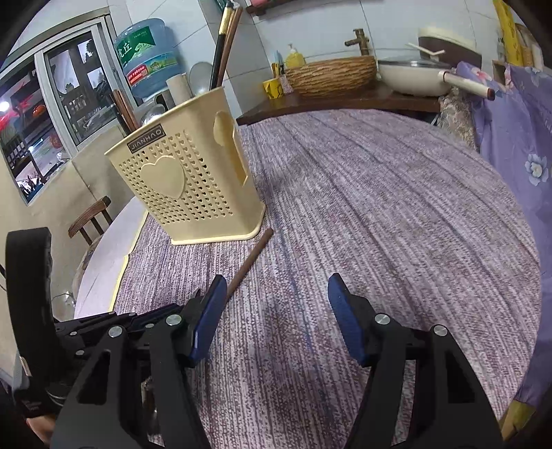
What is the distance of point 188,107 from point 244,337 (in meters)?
0.185

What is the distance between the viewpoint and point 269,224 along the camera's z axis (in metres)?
0.243

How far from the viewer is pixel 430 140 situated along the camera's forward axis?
28.2cm

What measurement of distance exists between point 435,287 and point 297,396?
132 millimetres

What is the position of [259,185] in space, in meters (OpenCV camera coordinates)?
(-0.025, -0.056, 0.315)

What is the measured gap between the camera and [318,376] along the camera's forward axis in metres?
0.114

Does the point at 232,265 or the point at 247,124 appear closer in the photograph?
the point at 232,265

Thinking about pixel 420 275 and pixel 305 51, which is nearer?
pixel 420 275

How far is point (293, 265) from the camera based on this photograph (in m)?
0.192

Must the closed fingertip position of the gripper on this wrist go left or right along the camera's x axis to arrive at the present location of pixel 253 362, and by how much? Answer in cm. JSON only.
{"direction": "left", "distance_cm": 1.8}

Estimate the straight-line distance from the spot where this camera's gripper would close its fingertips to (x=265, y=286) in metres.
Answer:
0.058

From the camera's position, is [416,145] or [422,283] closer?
[422,283]

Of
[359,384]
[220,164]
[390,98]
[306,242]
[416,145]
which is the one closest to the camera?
[359,384]

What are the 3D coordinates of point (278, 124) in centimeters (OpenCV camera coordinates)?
(0.6, -26.4, 52.9)

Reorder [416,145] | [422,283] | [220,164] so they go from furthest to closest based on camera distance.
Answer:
[416,145], [220,164], [422,283]

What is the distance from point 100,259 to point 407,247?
0.498m

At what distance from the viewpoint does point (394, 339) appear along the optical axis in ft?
0.198

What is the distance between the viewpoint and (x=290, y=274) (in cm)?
18.5

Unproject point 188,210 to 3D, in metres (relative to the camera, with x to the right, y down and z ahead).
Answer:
(-0.096, -0.014, 0.219)

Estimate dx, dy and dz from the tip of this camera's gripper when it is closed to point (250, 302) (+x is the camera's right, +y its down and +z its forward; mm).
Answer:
(-24, 32, 46)

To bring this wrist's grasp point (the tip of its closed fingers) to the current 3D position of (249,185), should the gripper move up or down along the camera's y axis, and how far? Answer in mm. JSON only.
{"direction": "up", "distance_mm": 78}

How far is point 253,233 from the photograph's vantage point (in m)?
0.234

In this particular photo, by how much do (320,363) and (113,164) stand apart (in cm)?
27.4

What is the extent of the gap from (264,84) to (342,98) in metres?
0.525

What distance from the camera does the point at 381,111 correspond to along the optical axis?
0.431m

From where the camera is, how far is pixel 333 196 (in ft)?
0.808

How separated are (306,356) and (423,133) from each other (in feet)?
1.341
